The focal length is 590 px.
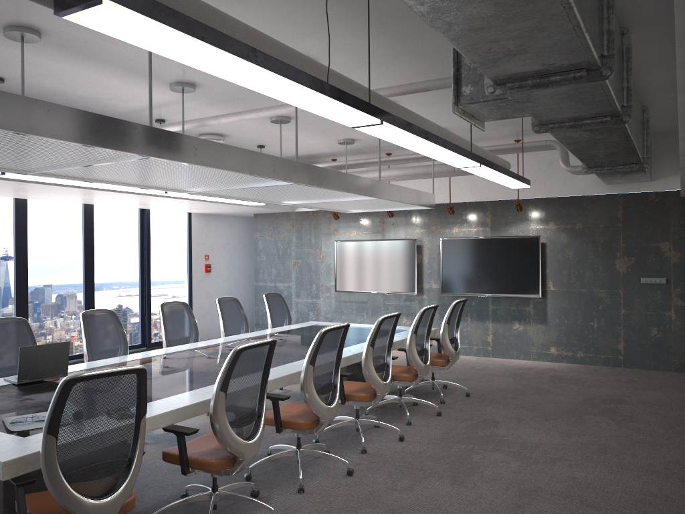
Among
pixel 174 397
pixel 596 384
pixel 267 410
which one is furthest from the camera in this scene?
pixel 596 384

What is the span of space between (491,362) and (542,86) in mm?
6435

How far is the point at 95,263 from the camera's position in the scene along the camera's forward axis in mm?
9858

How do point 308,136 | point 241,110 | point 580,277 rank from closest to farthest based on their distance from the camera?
point 241,110, point 308,136, point 580,277

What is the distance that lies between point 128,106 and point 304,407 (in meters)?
4.01

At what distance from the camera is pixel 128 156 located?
3.82 meters

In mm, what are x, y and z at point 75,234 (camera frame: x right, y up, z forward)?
(-4292, 361, 9551)

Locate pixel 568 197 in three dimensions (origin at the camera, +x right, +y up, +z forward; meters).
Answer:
(3.42, 0.91, 8.99)

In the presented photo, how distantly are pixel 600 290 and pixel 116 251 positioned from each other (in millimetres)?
7869

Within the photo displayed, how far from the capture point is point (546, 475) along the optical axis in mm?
4454

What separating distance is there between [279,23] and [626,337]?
6.90 metres

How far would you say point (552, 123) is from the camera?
15.0ft

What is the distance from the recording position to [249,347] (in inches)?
136

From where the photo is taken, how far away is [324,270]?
11.2m

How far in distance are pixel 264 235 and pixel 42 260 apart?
4.15 meters

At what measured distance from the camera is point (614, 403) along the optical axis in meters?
6.56

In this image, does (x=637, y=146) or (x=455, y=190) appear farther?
(x=455, y=190)

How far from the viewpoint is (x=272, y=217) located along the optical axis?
11.8m

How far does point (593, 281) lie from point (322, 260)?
15.6ft

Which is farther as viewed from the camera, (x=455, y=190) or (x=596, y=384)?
(x=455, y=190)

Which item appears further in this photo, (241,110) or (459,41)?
(241,110)

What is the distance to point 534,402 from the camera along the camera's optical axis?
6657 millimetres

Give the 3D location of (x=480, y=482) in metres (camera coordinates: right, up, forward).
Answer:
(1.01, -1.65, 4.32)
